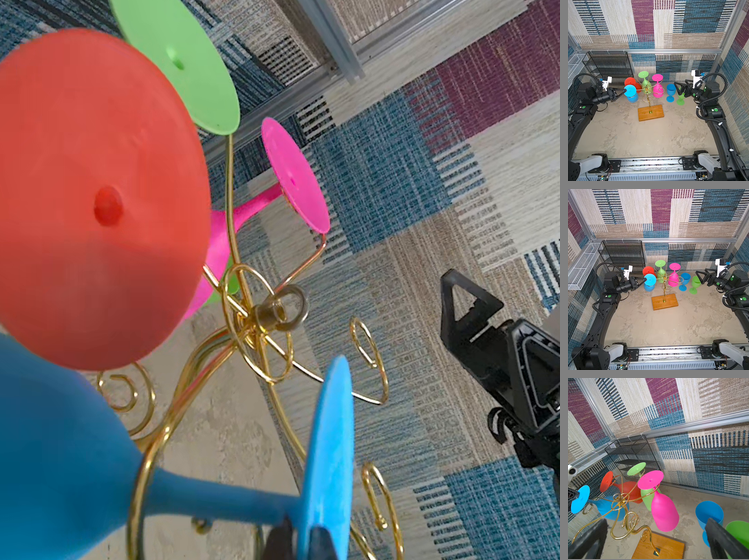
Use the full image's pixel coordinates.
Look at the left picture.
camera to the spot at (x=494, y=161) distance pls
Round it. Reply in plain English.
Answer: 75 cm.
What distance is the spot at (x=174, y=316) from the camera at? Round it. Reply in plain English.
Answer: 13 cm from the camera.
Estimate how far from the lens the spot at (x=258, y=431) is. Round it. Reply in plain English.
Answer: About 80 cm.
